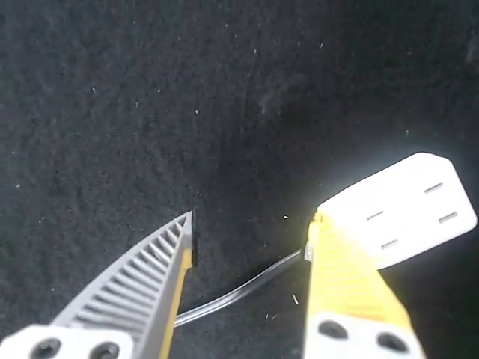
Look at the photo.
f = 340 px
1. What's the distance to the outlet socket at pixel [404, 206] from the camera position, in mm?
123 millimetres.
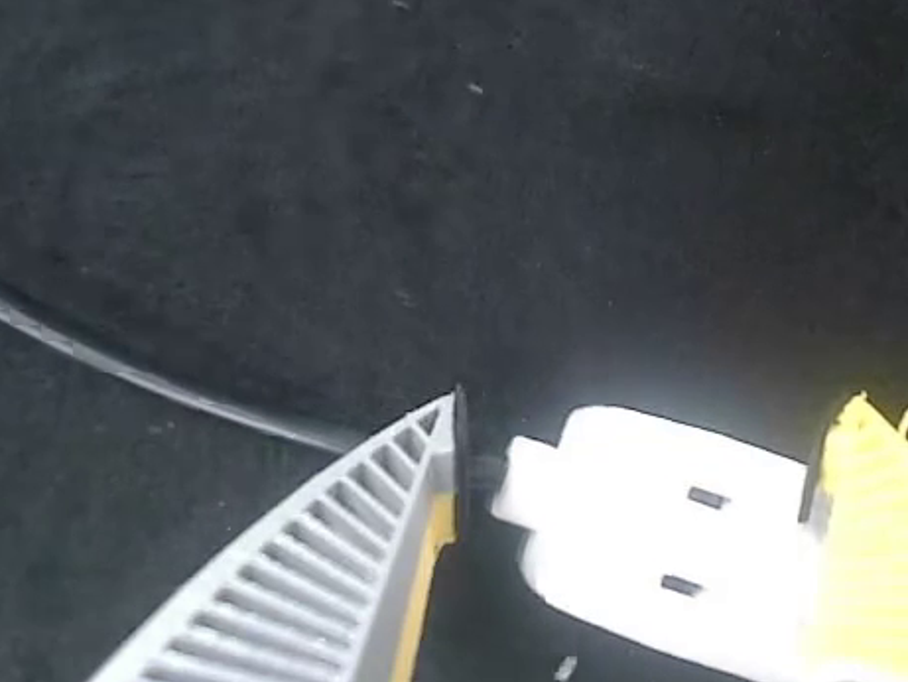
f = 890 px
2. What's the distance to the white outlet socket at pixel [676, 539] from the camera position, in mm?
128 millimetres.
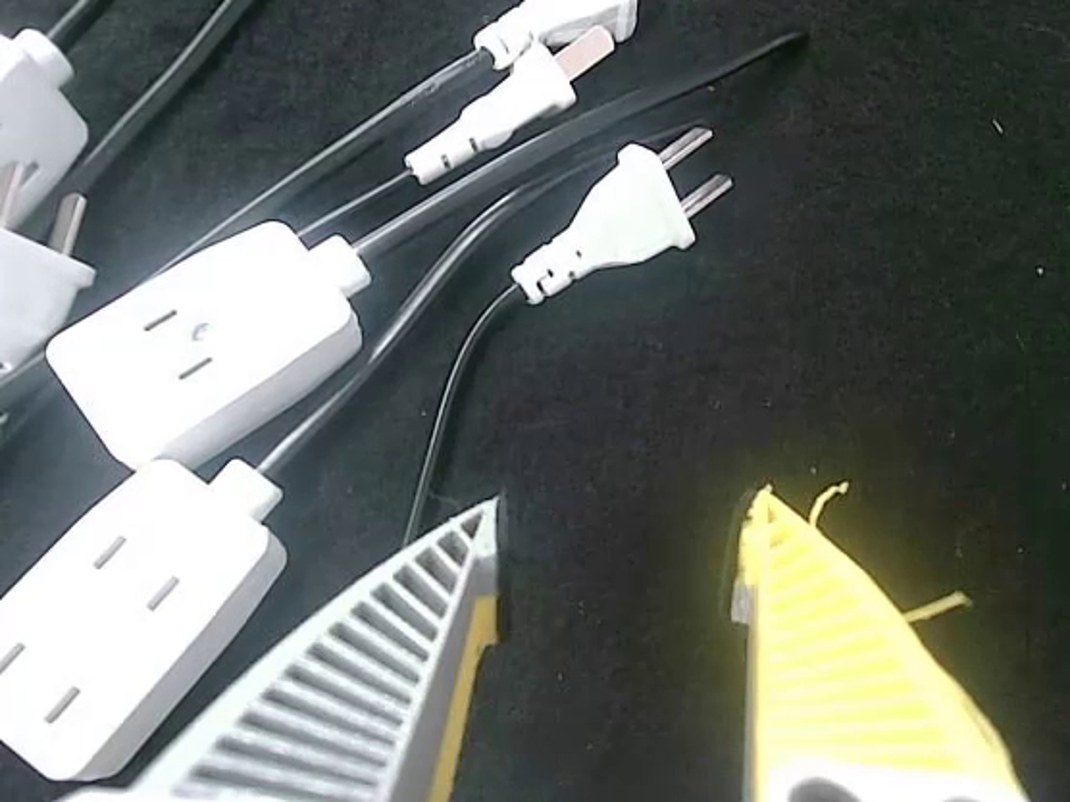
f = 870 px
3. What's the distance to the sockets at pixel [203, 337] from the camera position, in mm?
164 millimetres.
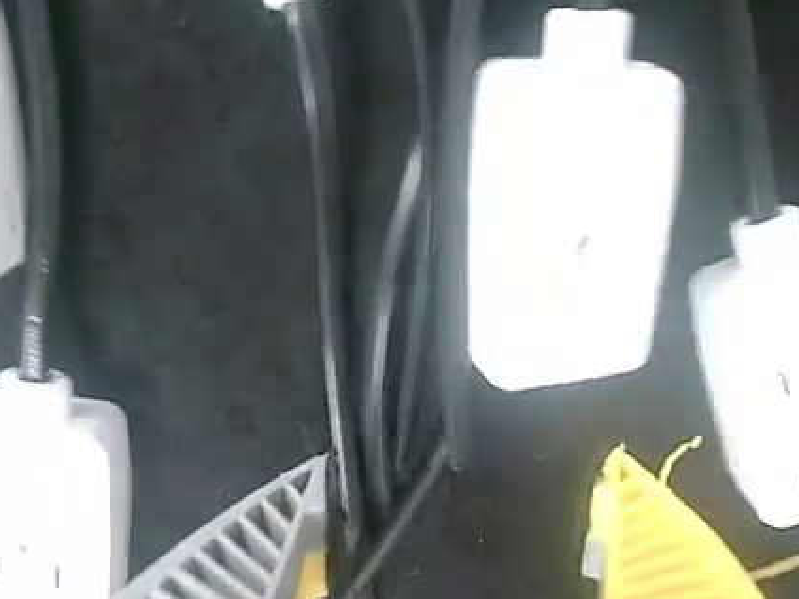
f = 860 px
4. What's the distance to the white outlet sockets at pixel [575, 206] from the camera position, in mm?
127 millimetres.
